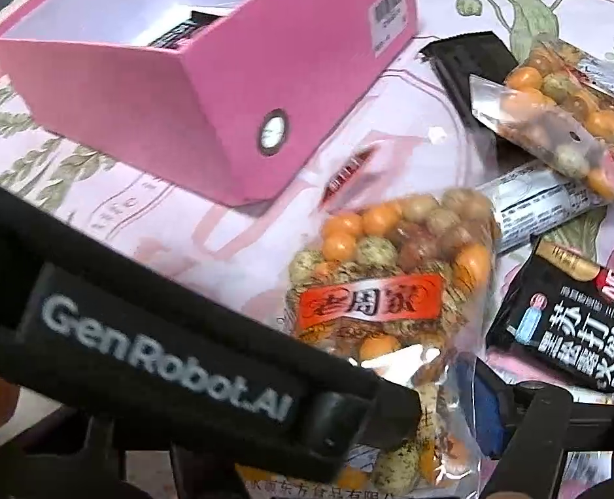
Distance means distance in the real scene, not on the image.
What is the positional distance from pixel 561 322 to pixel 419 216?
0.075 meters

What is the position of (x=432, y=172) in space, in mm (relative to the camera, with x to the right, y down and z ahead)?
(68, -42, 260)

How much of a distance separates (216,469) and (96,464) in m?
0.019

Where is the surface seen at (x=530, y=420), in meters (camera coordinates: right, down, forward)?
(0.041, 0.032, 0.081)

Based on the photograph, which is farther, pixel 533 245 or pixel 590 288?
pixel 533 245

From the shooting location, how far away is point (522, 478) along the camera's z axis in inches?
2.39

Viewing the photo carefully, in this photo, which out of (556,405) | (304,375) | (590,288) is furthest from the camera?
(590,288)

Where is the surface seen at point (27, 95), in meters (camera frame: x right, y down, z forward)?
(-0.239, -0.128, 0.351)

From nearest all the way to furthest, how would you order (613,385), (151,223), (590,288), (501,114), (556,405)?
(556,405) < (613,385) < (590,288) < (501,114) < (151,223)

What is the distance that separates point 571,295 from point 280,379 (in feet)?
0.548

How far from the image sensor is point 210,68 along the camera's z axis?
0.202 metres

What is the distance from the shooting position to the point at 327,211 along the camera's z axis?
0.266 metres

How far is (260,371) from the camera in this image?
0.203 feet

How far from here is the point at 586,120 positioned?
0.200m

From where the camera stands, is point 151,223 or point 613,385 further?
point 151,223

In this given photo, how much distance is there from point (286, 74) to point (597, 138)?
15.8cm

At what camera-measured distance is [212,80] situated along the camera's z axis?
206mm

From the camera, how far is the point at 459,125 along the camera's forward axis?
274mm

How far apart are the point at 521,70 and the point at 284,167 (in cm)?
13.8

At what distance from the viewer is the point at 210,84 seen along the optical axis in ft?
0.679

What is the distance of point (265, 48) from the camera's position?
0.732 feet

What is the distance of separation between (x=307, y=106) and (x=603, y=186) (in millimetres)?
163

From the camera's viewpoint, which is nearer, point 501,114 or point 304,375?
point 304,375
